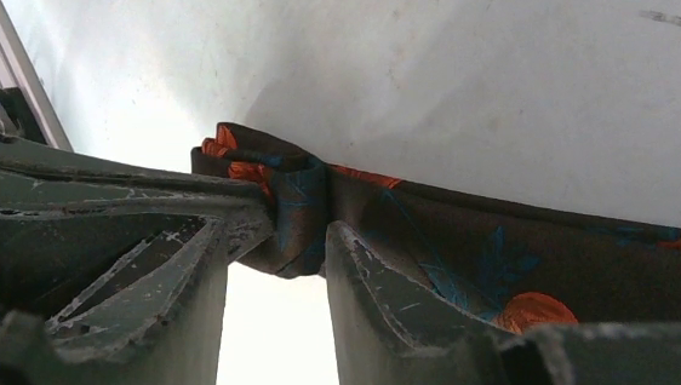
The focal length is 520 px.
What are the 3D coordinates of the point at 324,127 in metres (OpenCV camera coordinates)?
(-0.006, -0.021, 0.171)

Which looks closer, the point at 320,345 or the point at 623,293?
the point at 623,293

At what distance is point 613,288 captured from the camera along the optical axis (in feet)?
0.37

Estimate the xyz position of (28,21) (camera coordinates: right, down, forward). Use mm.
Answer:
(-201, -110, 308)

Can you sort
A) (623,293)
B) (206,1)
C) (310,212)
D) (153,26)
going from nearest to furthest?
(623,293)
(310,212)
(206,1)
(153,26)

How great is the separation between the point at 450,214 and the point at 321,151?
56 mm

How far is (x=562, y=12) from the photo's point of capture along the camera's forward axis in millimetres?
119

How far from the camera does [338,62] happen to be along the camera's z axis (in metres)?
0.16

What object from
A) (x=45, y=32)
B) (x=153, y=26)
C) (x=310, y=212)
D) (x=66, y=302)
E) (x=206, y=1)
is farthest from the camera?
(x=45, y=32)

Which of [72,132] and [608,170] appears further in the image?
[72,132]

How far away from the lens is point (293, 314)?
20.4cm

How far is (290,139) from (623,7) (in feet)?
0.34

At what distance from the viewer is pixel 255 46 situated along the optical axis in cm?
18.2

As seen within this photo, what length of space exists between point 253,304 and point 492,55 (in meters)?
0.14

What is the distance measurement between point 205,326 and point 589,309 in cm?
8.1

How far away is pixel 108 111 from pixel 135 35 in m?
0.05

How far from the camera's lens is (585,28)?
0.12 m

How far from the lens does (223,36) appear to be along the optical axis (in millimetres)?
191

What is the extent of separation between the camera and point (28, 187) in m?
0.12

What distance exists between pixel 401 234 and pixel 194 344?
6.6 centimetres

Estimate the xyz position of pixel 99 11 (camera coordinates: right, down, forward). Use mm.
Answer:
(-122, -92, 247)

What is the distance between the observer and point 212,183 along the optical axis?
155mm
